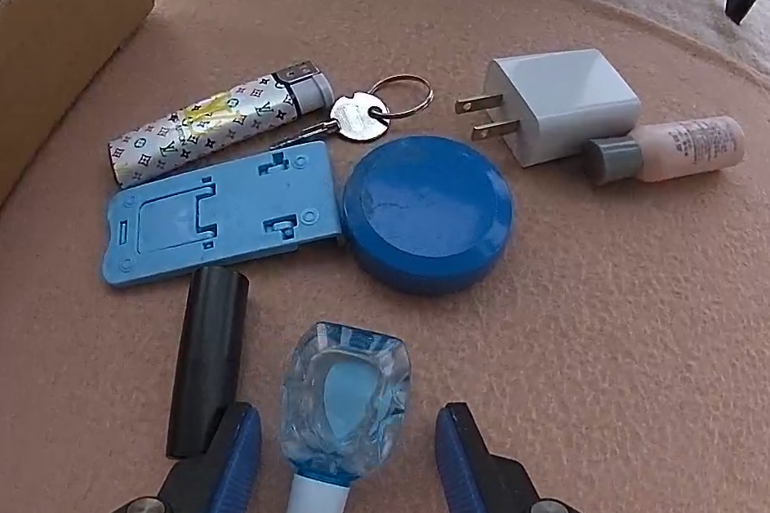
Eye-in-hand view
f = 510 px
The move from the blue phone stand at column 215, row 219 to the small pink bottle at column 669, row 147 in camera left/right, up/down and forward/back is 0.149 meters right, 0.027 meters up and 0.009 meters back.
From the camera's view, relative to the round blue lid, the small pink bottle is on the right.
In the photo, the white charger plug appears, relative to the blue phone stand at column 215, row 219, more to the right.
Looking at the image, the patterned lighter is positioned relative to the black cylinder in this vertical direction: up.
